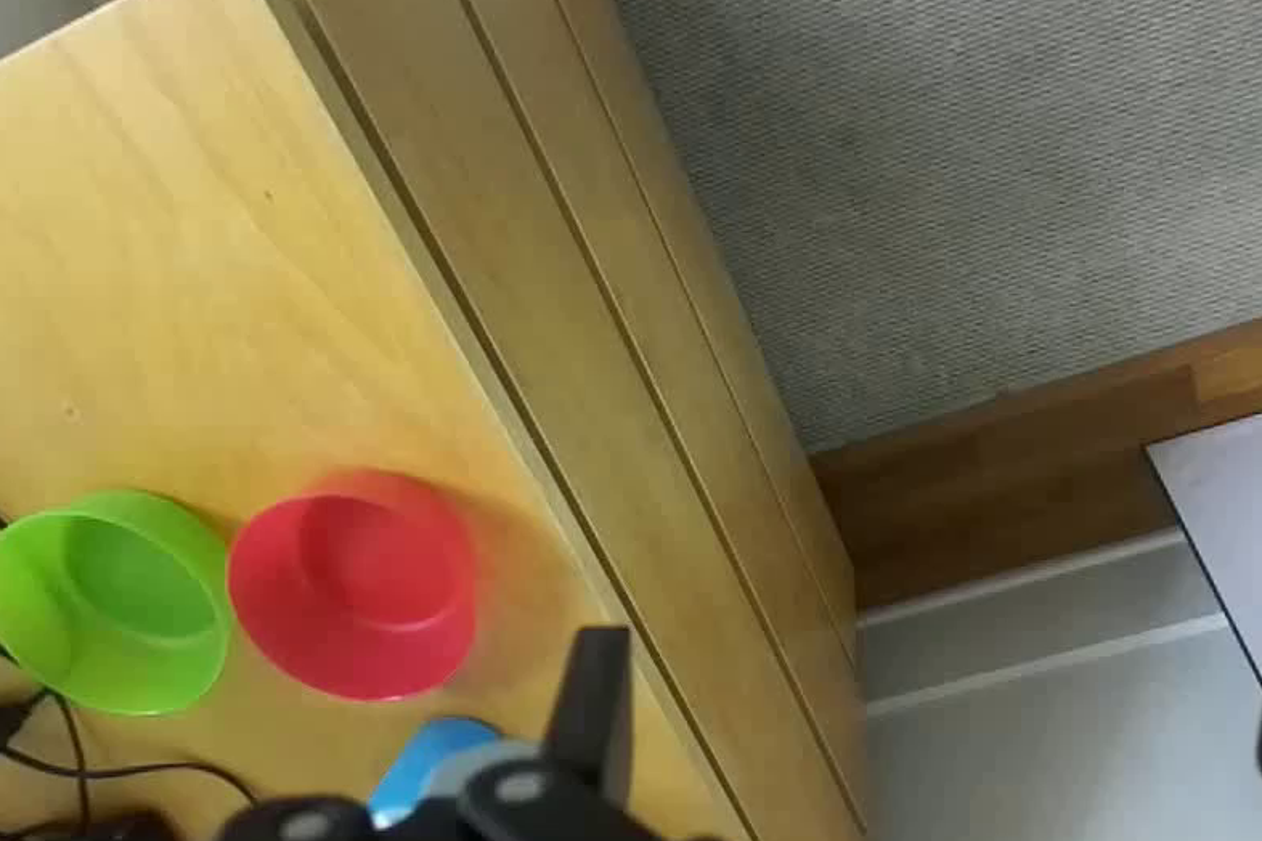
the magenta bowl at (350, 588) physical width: 11.7 cm.
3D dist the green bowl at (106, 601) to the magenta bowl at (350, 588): 13.3 cm.
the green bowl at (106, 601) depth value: 61.8 cm.
